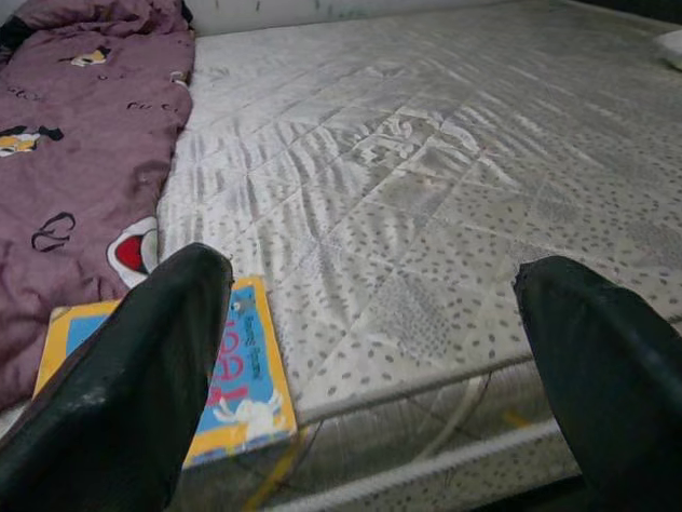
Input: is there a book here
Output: Yes.
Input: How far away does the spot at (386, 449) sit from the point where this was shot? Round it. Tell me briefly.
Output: 35 cm or so.
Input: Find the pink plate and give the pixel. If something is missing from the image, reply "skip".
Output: skip
